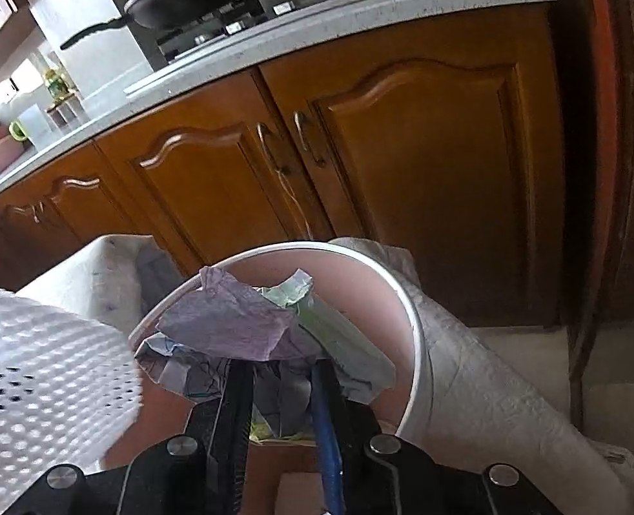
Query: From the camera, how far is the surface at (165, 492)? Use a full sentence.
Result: The surface at (165, 492) sits 2.3 inches from the camera.
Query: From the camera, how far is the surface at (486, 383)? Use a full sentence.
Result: The surface at (486, 383) sits 14.6 inches from the camera.
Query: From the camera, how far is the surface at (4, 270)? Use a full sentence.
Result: The surface at (4, 270) sits 47.5 inches from the camera.
